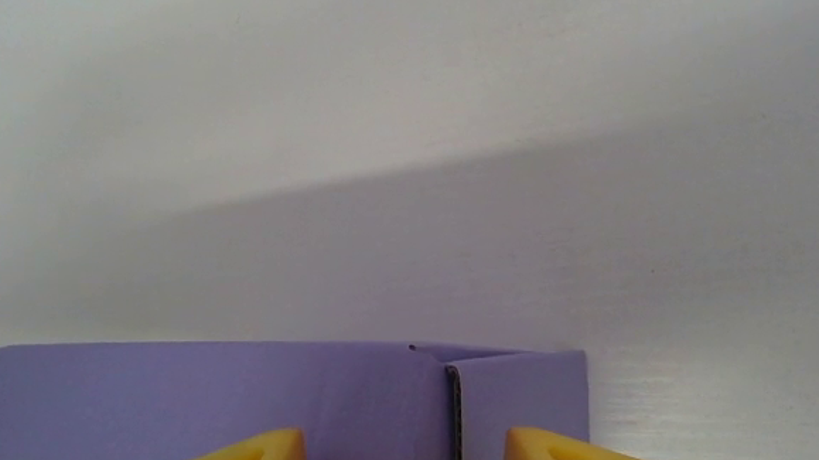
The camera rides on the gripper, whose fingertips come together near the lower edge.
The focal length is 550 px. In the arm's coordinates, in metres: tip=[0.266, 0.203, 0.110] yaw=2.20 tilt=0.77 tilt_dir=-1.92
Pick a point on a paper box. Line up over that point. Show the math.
Paper box: pixel (50, 425)
Going straight down, the gripper lands at: (406, 458)
Error right in the picture: about -0.099 m
Error up in the picture: about -0.001 m
Picture right, in the arm's axes = (cos(yaw), sin(yaw)) = (cos(2.20), sin(2.20)) = (-0.589, 0.808)
Picture up, in the arm's axes = (-sin(yaw), cos(yaw)) = (-0.808, -0.589)
Move = error right * picture right + error up * picture up = -0.099 * (-0.589, 0.808) + (-0.001) * (-0.808, -0.589) = (0.059, -0.079) m
Goal = tip + move = (0.266, 0.203) + (0.059, -0.079) = (0.325, 0.124) m
Distance to move = sqrt(0.059^2 + (-0.079)^2) = 0.099 m
Lined up already (within 0.02 m)? 0.099 >= 0.02, so no
